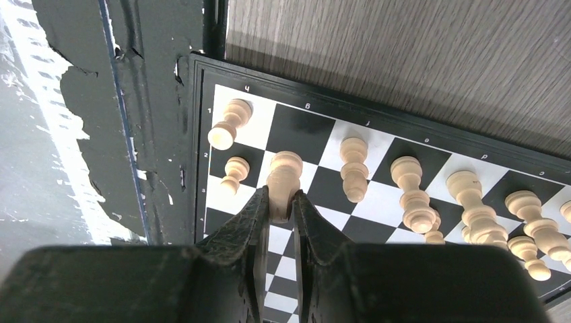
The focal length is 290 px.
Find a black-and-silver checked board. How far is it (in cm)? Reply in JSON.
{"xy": [306, 128], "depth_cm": 17.3}
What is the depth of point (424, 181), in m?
0.183
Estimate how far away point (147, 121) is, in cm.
21.4
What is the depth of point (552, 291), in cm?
23.1
